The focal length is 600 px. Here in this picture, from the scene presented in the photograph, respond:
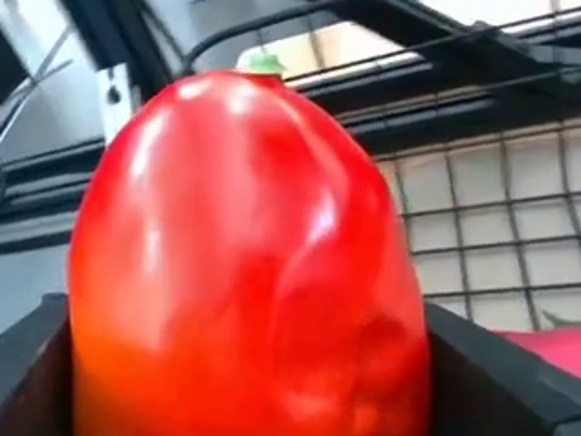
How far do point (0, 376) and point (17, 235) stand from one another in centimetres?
216.7

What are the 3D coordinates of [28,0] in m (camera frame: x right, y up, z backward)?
(-1.636, 1.373, -3.500)

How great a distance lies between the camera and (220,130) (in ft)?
0.275

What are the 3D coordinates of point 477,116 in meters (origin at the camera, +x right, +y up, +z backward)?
(0.105, 0.059, -0.372)

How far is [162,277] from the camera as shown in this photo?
7.8 centimetres

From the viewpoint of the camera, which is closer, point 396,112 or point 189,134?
point 189,134

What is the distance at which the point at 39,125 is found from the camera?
2.495 metres

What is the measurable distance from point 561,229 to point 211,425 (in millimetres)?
275

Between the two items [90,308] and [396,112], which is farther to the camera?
[396,112]

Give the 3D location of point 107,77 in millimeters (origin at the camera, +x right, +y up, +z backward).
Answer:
(-114, 88, -359)

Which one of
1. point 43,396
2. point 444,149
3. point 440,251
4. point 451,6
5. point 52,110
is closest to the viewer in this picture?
point 43,396

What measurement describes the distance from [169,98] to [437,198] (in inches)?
11.04

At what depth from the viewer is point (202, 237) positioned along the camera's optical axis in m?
0.078

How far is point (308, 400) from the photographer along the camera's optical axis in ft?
0.260

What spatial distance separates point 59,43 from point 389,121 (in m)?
3.133

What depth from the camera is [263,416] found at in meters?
0.077

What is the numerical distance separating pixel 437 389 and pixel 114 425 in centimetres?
4.7

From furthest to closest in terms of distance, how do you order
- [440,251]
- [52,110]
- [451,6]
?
[52,110], [451,6], [440,251]

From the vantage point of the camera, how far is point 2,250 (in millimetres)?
1970

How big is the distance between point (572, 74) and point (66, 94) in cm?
261.8

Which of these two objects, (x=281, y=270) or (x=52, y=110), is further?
(x=52, y=110)

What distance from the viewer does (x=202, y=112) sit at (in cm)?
8.5

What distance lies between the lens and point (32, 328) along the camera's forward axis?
8.2 cm
